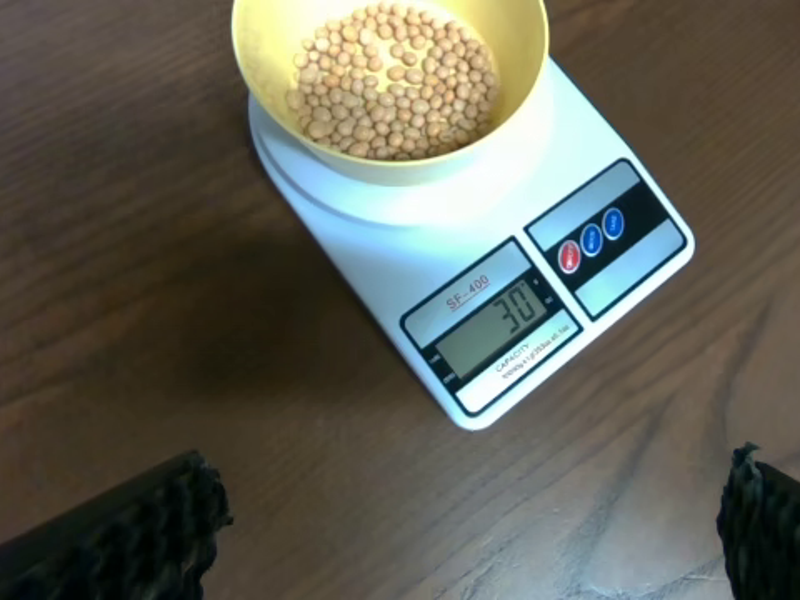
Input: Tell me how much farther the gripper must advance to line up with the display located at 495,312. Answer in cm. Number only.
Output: 15
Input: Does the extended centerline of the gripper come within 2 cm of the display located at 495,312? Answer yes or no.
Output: No
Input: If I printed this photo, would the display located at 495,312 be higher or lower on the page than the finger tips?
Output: Higher
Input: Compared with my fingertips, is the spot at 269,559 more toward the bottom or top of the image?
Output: Bottom
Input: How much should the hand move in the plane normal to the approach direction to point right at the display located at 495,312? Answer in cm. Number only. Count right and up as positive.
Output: [1, -4]
